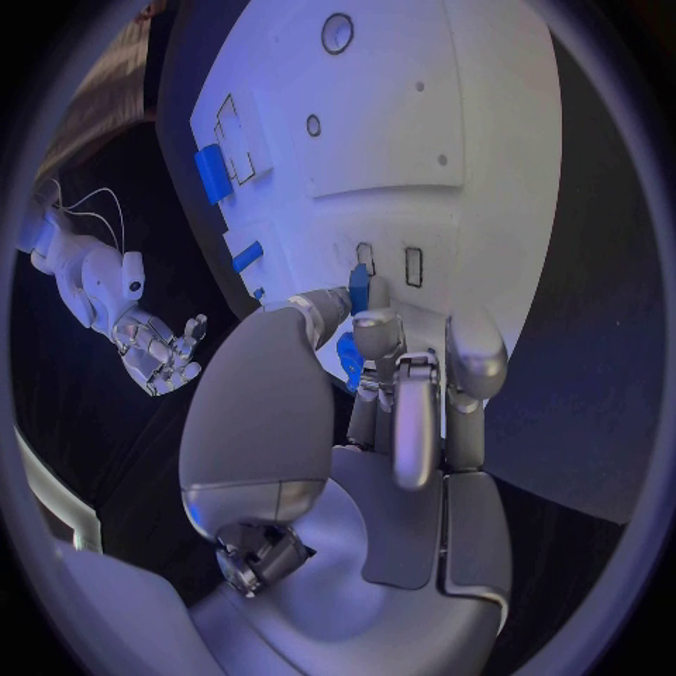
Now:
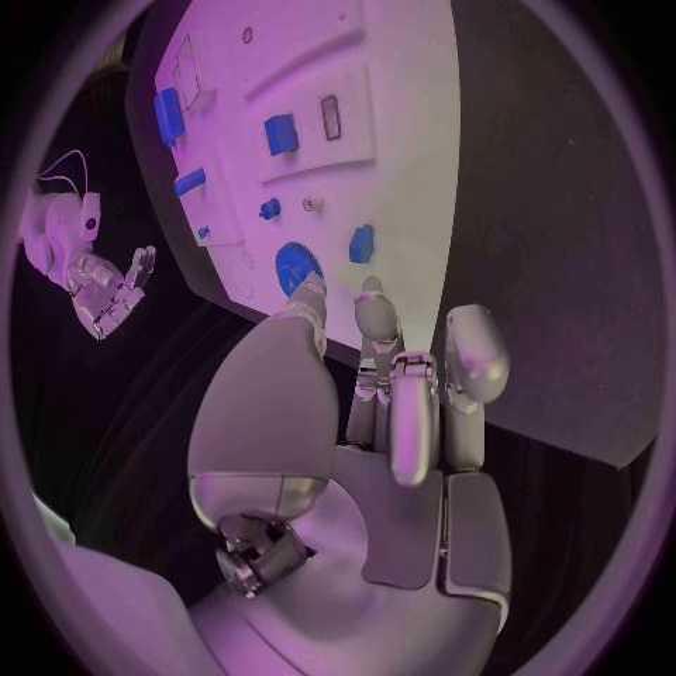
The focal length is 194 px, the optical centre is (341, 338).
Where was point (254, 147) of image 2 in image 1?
[322, 250]
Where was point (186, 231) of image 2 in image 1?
[233, 273]
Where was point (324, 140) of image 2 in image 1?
[403, 282]
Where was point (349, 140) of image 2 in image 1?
[429, 292]
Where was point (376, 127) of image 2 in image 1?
[456, 287]
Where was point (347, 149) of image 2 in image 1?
[425, 299]
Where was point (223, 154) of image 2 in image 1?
[282, 236]
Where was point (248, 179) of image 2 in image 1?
[312, 270]
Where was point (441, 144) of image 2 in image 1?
[510, 318]
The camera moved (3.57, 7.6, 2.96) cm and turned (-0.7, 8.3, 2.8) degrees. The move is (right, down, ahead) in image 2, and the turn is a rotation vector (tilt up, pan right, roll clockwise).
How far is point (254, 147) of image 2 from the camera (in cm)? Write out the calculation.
Same point in image 1: (322, 250)
Lens distortion: too large to triangulate
Estimated depth ≈ 13.3 cm
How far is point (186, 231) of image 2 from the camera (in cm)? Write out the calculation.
Same point in image 1: (233, 273)
Lens distortion: too large to triangulate
Estimated depth ≈ 30.8 cm
